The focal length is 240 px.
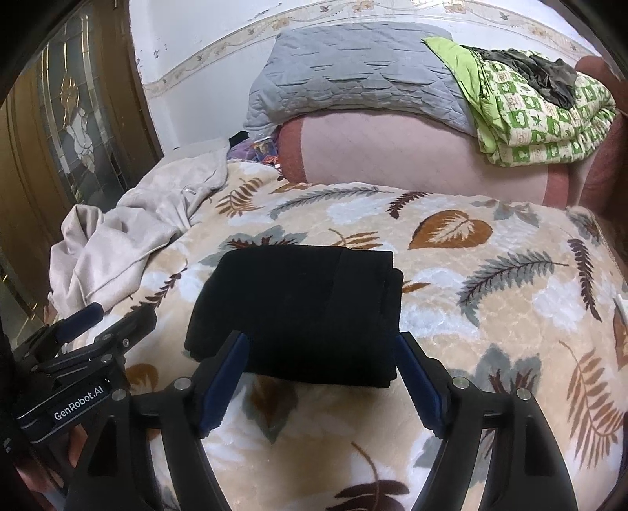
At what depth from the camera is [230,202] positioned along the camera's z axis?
1.675 ft

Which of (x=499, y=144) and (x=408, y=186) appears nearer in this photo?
(x=499, y=144)

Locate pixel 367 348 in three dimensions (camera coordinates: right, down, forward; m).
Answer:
(0.039, 0.065, 0.191)

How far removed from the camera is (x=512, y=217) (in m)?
0.347

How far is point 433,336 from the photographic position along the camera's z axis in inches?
8.82

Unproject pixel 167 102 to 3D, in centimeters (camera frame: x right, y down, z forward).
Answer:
(-80.6, -88.6, 84.9)

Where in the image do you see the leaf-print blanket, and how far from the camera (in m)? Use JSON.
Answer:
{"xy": [490, 315], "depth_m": 0.227}

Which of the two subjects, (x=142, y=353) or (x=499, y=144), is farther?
(x=499, y=144)

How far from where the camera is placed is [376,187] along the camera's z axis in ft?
1.672

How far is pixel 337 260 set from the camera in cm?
24.5

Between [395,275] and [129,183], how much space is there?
1.293 m

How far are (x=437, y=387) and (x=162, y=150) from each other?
56.63 inches

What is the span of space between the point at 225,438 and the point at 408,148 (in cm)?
58.7

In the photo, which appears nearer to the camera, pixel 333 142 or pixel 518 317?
pixel 518 317

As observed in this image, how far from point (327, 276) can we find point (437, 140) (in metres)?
0.425

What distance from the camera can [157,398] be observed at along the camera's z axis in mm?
62

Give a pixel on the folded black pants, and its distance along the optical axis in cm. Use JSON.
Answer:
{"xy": [298, 306], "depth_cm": 21.9}

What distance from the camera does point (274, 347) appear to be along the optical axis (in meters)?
0.201

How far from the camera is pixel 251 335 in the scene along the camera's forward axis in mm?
207
